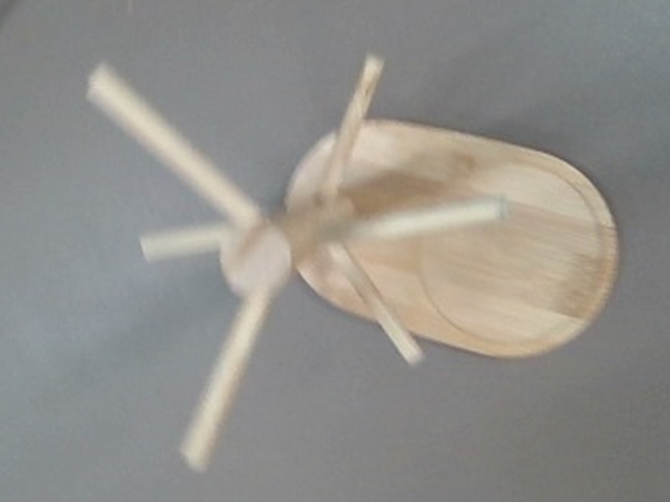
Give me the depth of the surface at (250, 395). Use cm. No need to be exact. approximately 58 centimetres
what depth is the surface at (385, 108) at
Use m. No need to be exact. approximately 0.55 metres
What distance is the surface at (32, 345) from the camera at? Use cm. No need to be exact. approximately 59 centimetres
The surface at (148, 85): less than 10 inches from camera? nope
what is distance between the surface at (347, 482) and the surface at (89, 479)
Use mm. approximately 192 millimetres
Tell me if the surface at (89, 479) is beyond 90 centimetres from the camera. nope
